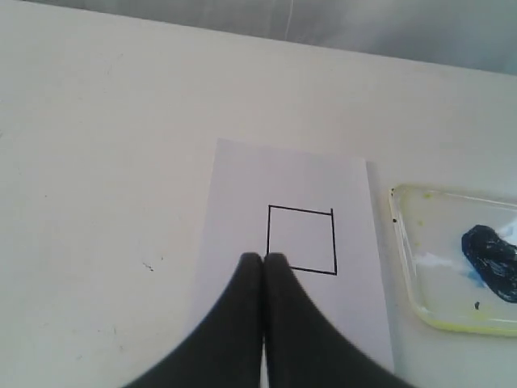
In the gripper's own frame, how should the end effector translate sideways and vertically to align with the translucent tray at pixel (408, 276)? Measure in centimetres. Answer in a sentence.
It's 17.5 centimetres right and 20.1 centimetres down in the gripper's frame.

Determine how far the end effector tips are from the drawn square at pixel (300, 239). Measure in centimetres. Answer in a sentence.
It measures 36.1 centimetres.

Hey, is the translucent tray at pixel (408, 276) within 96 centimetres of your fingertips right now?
yep

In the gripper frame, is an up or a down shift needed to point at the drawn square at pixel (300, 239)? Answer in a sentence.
To aim directly at the drawn square at pixel (300, 239), the end effector must shift, in its own frame, down.

